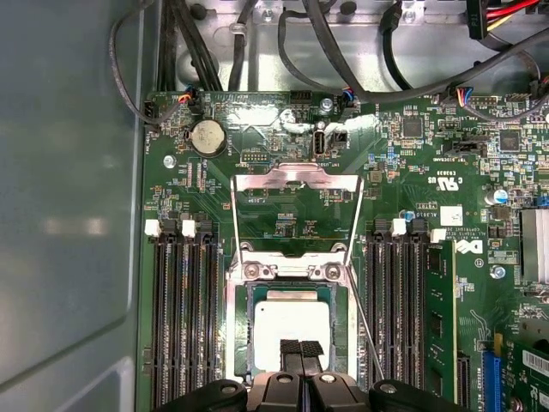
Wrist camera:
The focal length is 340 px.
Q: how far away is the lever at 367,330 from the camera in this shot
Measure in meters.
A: ~0.192 m
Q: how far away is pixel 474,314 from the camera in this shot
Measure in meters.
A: ~0.197 m
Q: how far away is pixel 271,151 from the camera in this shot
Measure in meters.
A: ~0.205 m
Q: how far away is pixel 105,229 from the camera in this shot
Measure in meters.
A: ~0.167 m
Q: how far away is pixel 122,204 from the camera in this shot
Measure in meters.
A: ~0.185 m
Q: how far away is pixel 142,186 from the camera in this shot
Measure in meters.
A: ~0.206 m
